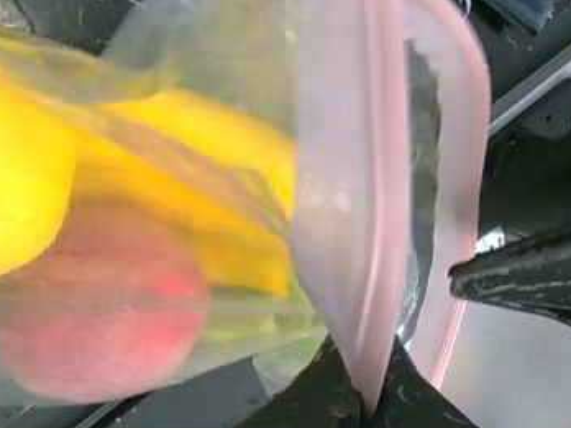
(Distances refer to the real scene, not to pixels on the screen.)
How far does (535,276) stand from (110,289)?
14.0 cm

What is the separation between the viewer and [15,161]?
0.20 metres

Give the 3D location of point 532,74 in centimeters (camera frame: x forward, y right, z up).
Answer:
(52.5, 21.0, 11.9)

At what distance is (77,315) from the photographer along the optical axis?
0.23 meters

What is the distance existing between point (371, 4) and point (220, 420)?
1.272 ft

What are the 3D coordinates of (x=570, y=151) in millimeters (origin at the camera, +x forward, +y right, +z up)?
(169, 79, 17)

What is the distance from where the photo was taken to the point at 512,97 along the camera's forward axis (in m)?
0.52

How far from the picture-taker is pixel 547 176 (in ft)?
0.58

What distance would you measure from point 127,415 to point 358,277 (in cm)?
34.7

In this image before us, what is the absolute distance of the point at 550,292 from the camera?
16.6 centimetres

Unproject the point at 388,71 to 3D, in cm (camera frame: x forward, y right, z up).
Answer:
(11.3, 1.8, 2.5)

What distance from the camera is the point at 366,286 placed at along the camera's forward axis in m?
0.11

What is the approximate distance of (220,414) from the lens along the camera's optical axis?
0.45 meters

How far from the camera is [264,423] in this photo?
0.278ft

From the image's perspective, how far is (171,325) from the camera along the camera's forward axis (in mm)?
227

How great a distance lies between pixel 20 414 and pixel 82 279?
0.21 meters

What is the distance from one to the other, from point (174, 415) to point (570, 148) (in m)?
0.34

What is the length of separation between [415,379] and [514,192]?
98 mm
